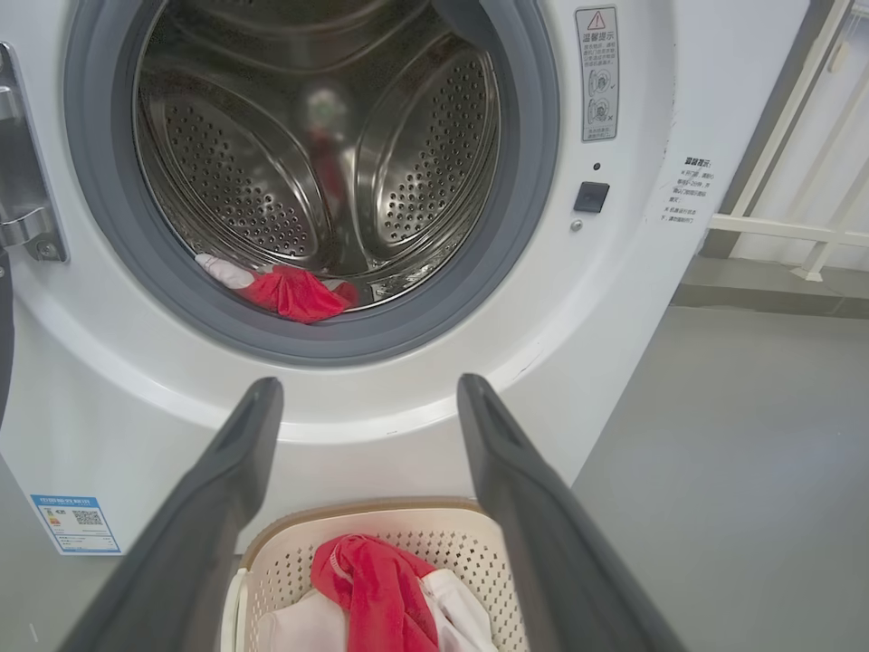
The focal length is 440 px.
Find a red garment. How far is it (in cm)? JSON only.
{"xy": [366, 573], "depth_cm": 41.3}
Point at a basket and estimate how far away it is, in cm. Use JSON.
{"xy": [438, 528], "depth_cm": 50.1}
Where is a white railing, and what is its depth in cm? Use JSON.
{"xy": [836, 232], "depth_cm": 130.2}
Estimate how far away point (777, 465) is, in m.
0.788
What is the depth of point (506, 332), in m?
0.393
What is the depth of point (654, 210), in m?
0.322
